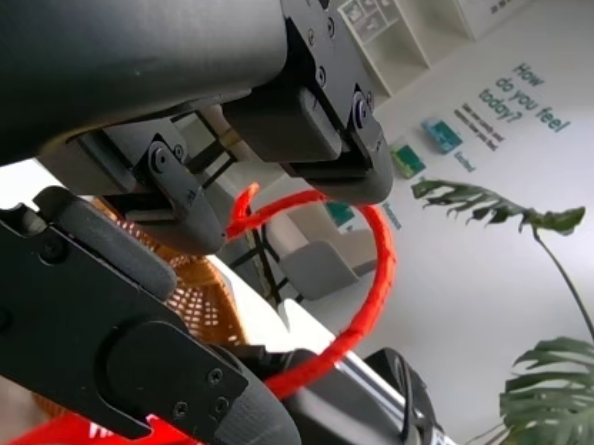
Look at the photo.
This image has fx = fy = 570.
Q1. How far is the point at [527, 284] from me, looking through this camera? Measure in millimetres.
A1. 2926 millimetres.

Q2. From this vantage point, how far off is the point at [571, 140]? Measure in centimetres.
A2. 322.6 centimetres.

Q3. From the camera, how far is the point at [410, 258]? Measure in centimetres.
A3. 340.0 centimetres.

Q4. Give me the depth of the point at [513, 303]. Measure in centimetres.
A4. 291.2 centimetres.

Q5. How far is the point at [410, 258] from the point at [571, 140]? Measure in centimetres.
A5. 111.9 centimetres.

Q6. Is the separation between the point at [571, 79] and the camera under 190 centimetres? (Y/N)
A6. N.

